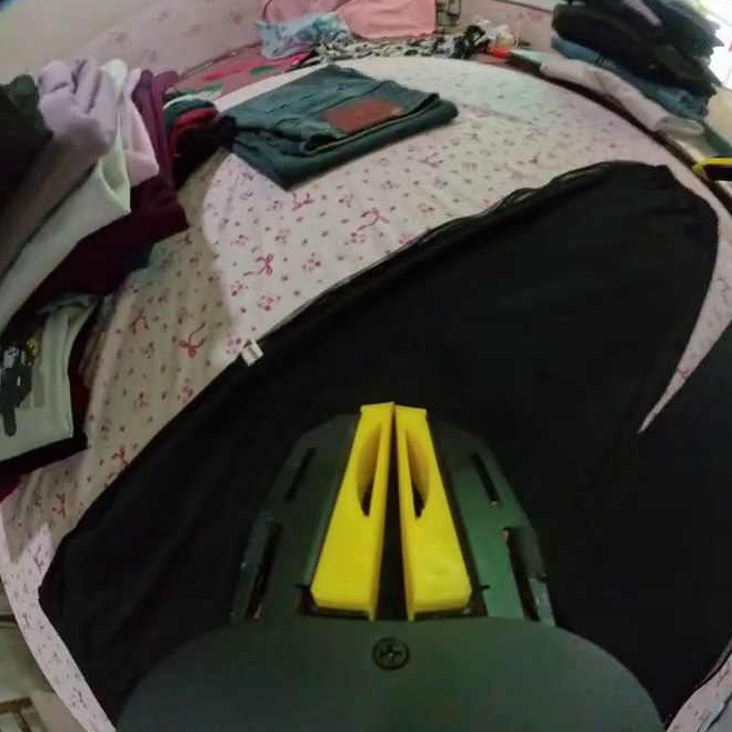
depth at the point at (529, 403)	8.5 inches.
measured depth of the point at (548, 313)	9.6 inches.
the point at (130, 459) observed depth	9.6 inches.
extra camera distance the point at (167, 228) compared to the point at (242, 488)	3.0 inches.
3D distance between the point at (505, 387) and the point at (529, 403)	0.9 inches.
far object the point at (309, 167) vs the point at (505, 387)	The point at (309, 167).
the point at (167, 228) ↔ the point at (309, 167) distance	7.1 inches.
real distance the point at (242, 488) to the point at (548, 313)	11.3 inches.
